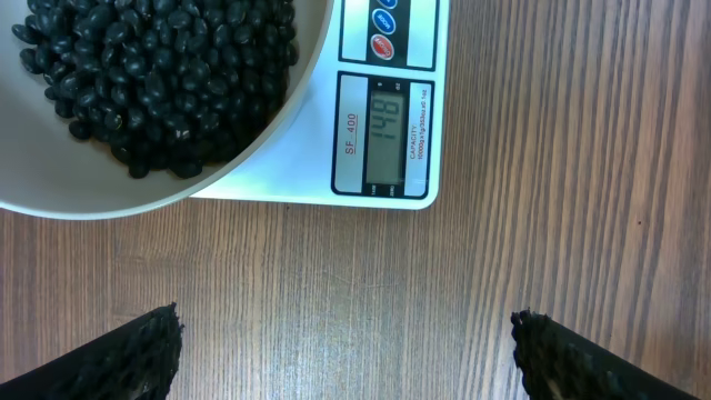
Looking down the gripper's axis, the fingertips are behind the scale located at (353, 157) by 12 cm.
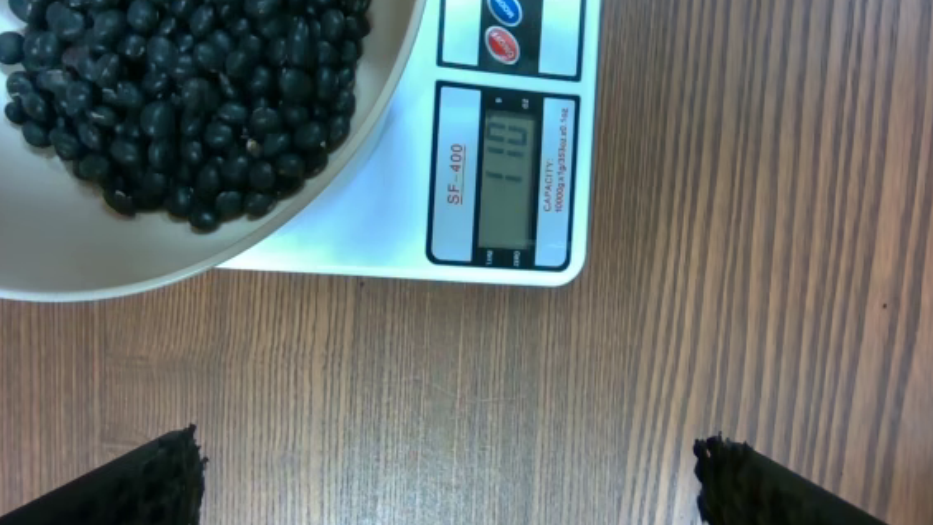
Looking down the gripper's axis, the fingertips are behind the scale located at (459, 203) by 12 cm.
